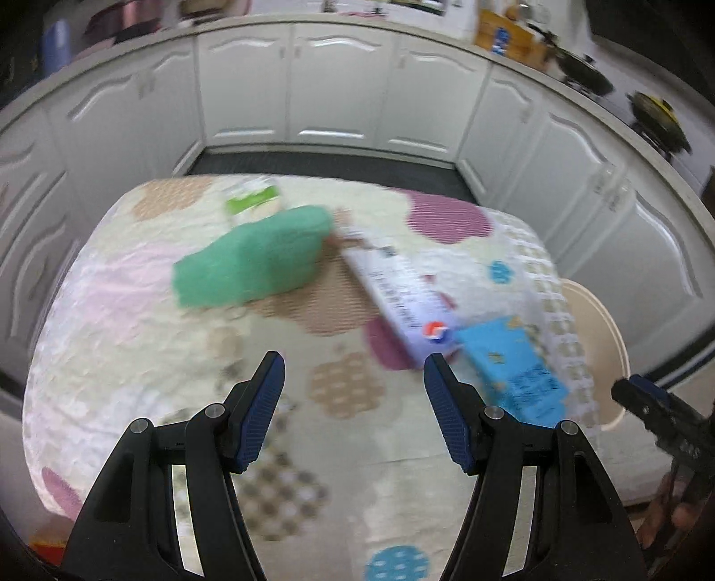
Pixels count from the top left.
Input: What's the depth of the blue packet at 513,366 in this frame? [mm] Digits only.
Output: 175
Input: Distance, the patterned tablecloth at 133,339 to the lilac carton at 397,299? [mm] Digits only.
Output: 214
Input: How wide should I open the fingers to get around the green cloth at 254,259? [mm] Digits only.
Output: 57
Input: how far the small green-and-white pack at 254,196 from the green cloth at 254,259
[mm] Digits only.
Output: 102
